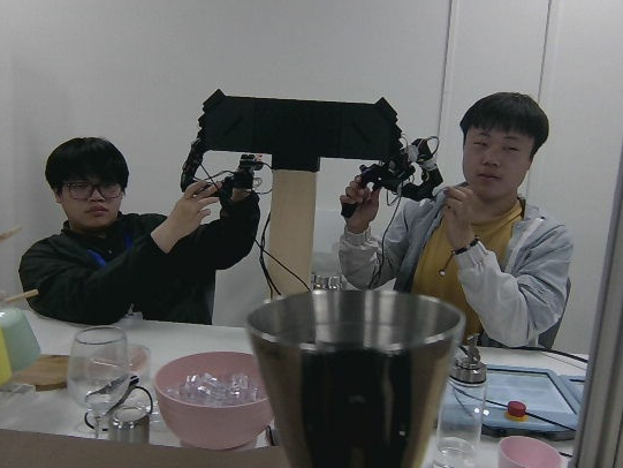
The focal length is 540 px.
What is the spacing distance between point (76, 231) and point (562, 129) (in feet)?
6.725

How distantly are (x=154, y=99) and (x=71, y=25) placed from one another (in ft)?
1.599

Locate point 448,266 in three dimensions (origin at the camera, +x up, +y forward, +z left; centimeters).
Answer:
(-8.4, 138.6, -35.3)

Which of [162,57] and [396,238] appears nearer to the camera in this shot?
[396,238]

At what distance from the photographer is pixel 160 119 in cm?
243.7

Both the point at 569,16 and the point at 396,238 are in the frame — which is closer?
the point at 396,238

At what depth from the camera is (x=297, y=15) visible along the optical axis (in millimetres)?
2358

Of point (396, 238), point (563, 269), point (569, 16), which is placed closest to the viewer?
point (563, 269)

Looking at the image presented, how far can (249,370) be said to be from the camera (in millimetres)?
872

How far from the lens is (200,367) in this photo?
87.2 cm

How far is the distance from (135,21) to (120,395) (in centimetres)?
211.1

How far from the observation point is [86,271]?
1303 millimetres

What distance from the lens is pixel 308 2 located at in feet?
7.708

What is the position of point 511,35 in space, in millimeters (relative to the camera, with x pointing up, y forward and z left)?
(867, 2322, -874)

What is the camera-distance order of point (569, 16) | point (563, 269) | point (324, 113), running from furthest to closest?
point (569, 16)
point (563, 269)
point (324, 113)

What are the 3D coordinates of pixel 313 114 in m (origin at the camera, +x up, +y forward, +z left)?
(0.250, 1.119, -0.005)

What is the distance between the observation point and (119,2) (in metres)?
2.356

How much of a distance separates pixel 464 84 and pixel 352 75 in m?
0.495

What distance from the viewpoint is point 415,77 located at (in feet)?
7.808

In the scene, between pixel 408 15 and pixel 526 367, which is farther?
pixel 408 15

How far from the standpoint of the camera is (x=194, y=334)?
48.48 inches

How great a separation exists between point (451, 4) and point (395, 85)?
41.7 centimetres

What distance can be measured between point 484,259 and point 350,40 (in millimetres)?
1509
